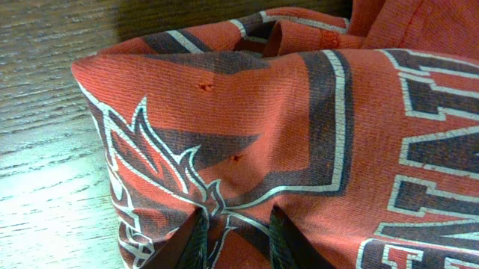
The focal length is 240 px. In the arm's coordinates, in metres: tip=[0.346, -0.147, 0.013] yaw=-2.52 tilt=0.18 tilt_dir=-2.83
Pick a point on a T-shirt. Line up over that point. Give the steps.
T-shirt: pixel (295, 108)
Spot straight below the gripper: (237, 220)
Gap right in the image ≈ 0.015 m
Gap up in the image ≈ 0.048 m
Image right, in the arm's axes = (cos(yaw), sin(yaw)) = (cos(-2.52), sin(-2.52)) = (-0.813, -0.582)
Image up, in the arm's axes = (-sin(yaw), cos(yaw)) = (0.582, -0.813)
Move = gap right × image right + gap up × image up = 0.015 × (-0.813, -0.582) + 0.048 × (0.582, -0.813) = (0.016, -0.048) m
New position = tip + move = (0.346, -0.147) + (0.016, -0.048) = (0.362, -0.195) m
Length of the move = √(0.016² + (-0.048)²) = 0.051 m
Lined up to begin with (within 0.02 m)? 0.051 ≥ 0.02, so no
